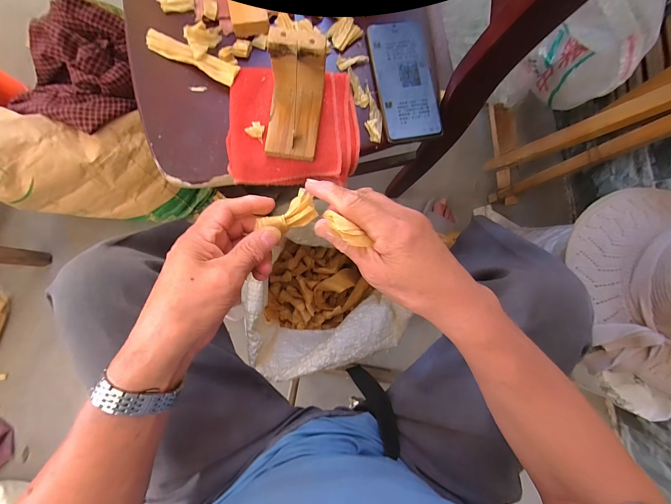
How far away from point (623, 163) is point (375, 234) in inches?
32.05

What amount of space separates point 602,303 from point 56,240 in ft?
3.990

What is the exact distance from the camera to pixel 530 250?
405 mm

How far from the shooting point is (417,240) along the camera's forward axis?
21.5cm

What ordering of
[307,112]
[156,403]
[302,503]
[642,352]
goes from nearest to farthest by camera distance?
[156,403]
[302,503]
[307,112]
[642,352]

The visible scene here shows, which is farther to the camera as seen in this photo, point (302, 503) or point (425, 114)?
point (425, 114)

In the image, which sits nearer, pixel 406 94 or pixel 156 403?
pixel 156 403

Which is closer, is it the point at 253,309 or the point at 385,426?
the point at 385,426

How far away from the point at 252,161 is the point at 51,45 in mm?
554

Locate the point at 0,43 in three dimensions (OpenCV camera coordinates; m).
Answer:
(-0.940, -0.587, 0.813)

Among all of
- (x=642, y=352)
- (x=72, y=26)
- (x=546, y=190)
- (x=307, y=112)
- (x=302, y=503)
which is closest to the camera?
(x=302, y=503)

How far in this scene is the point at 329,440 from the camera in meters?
0.341

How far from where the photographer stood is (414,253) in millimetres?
213

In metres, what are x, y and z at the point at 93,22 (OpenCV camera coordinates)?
(-0.473, -0.448, 0.565)

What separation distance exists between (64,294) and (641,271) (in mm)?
708

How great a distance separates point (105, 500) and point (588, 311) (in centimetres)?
47.5

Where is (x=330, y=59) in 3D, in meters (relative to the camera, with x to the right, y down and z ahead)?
(-0.007, -0.260, 0.388)

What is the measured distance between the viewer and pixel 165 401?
220 mm

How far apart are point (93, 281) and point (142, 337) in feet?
0.477

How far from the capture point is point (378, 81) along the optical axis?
380 millimetres

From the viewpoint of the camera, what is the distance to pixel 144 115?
366 mm

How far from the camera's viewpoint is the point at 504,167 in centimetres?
65.7

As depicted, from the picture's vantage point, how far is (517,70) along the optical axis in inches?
20.56
